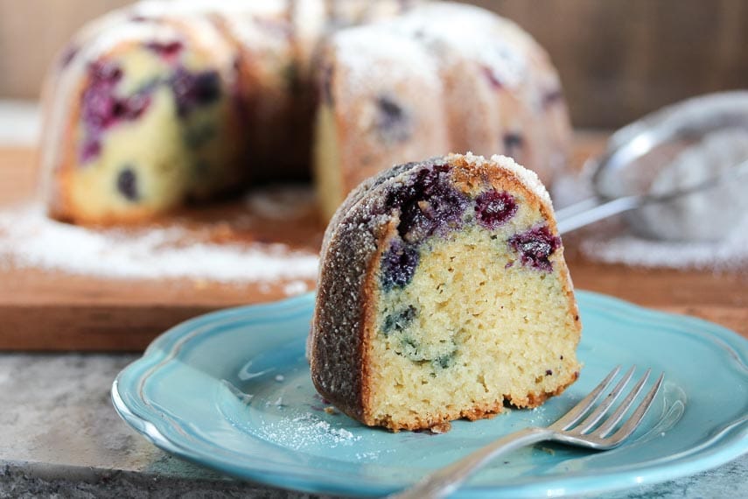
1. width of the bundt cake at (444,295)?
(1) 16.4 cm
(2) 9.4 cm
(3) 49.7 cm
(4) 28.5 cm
2
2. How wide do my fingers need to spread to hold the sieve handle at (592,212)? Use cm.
1.1 cm.
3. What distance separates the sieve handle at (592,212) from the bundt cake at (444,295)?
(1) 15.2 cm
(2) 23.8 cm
2
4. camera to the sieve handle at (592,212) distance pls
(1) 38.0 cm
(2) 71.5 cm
2
